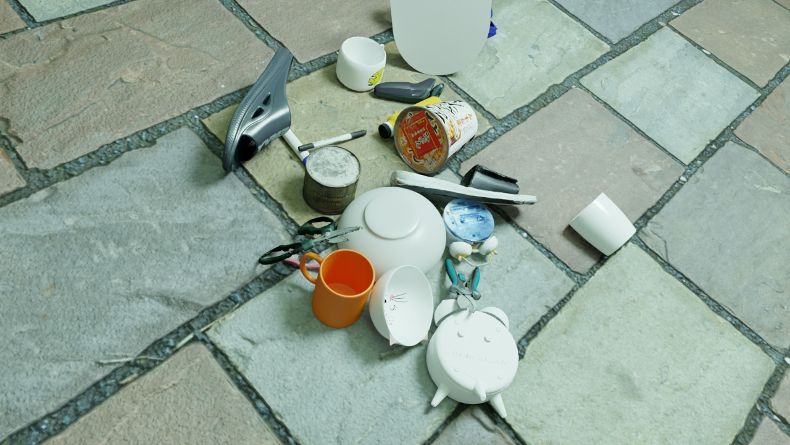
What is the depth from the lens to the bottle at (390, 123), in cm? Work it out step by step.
Edges: (380, 135), (436, 96)
True size parallel to the image plane ≈ 13.2 cm
Size in the image = √((436 - 380)² + (135 - 96)²) = 68 px
Focal length ≈ 570 px
Depth = focal length · true size / size in the image = 570 · 13.2 / 68 = 110.6 cm
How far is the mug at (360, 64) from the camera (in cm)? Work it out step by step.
Edges: (360, 36), (360, 91)
True size parallel to the image plane ≈ 11.0 cm
Size in the image = 91 - 36 = 55 px
Depth = focal length · true size / size in the image = 570 · 11.0 / 55 = 114.0 cm
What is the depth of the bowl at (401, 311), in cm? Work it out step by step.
Edges: (404, 265), (404, 346)
True size parallel to the image plane ≈ 11.8 cm
Size in the image = 346 - 265 = 81 px
Depth = focal length · true size / size in the image = 570 · 11.8 / 81 = 83.0 cm
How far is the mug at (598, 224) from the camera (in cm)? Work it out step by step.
Edges: (585, 207), (622, 245)
True size parallel to the image plane ≈ 9.7 cm
Size in the image = √((622 - 585)² + (245 - 207)²) = 53 px
Depth = focal length · true size / size in the image = 570 · 9.7 / 53 = 104.3 cm
